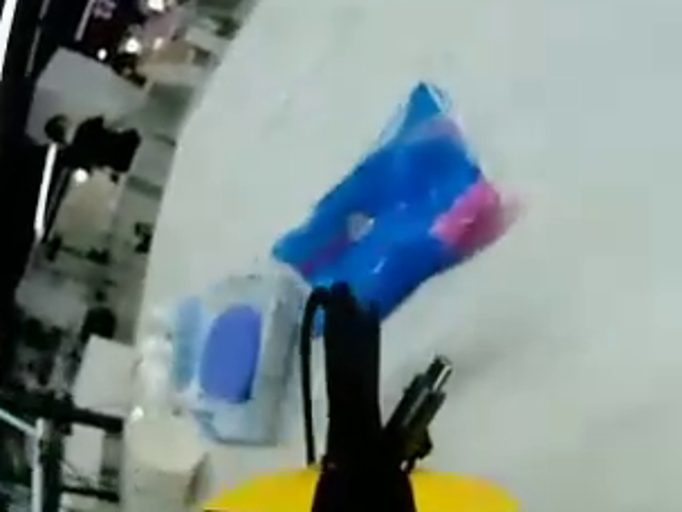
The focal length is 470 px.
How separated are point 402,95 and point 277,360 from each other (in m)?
0.184

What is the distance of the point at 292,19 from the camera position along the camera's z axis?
0.592 meters

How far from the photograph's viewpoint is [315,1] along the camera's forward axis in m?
0.530

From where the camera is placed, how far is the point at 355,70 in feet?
1.159

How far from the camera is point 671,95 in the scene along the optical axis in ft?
0.420

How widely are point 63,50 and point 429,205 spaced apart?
574.5 cm

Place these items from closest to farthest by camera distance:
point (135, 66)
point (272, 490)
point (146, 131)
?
point (272, 490) → point (135, 66) → point (146, 131)

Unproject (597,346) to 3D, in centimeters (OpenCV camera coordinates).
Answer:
(8.1, 2.9, 13.2)

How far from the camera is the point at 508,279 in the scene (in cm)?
17.3

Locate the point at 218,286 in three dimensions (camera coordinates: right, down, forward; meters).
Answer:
(-0.110, 0.028, 0.418)

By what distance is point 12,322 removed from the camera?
181.41 inches

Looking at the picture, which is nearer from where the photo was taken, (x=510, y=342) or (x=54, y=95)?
(x=510, y=342)

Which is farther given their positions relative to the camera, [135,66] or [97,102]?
[97,102]

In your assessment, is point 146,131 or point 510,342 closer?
point 510,342

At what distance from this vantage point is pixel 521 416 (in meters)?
0.148

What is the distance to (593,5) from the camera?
167mm

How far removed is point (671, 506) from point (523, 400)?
6.6 centimetres

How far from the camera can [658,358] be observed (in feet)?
0.372

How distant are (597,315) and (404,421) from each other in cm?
7.4

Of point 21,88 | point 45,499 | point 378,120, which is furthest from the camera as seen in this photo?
point 21,88

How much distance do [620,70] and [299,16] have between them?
50.5 centimetres

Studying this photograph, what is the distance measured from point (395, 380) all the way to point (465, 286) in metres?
0.054

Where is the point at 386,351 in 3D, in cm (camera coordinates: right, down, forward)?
(2.2, 4.5, 22.1)
